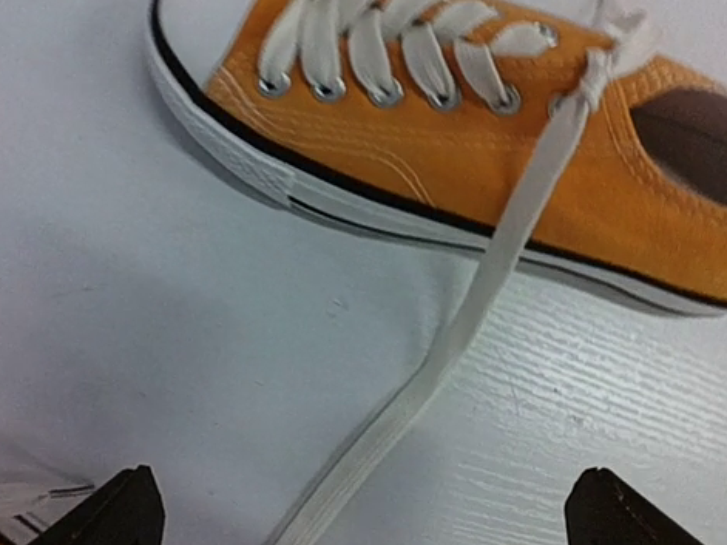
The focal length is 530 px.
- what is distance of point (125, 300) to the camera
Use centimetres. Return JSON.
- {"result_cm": 17.7}
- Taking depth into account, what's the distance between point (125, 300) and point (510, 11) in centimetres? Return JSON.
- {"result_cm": 16.0}
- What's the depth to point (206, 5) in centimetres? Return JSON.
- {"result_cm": 14.8}
